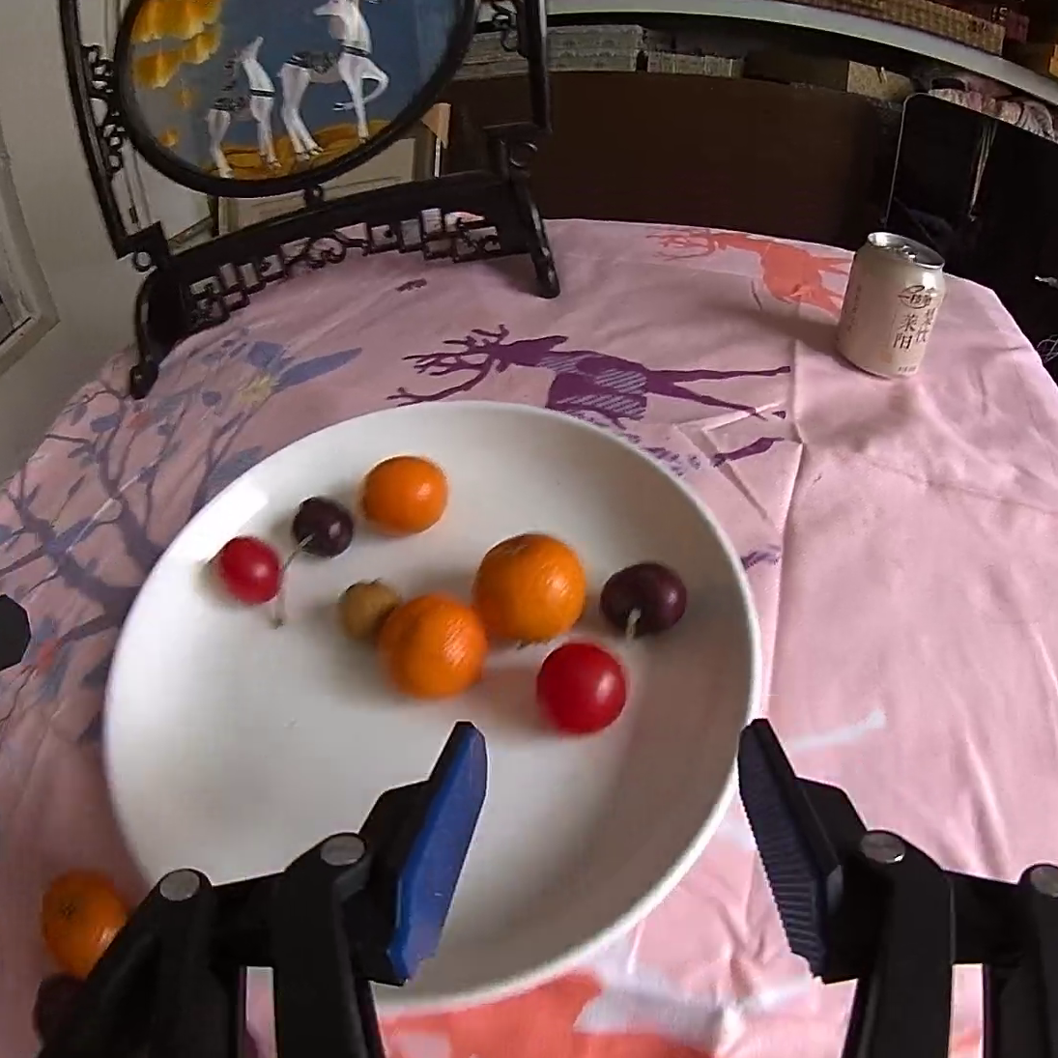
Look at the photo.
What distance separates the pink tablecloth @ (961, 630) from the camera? 22.8 cm
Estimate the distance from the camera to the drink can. 31.4 cm
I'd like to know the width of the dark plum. 3.1 cm
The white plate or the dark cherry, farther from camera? The dark cherry
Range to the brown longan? 20.8 cm
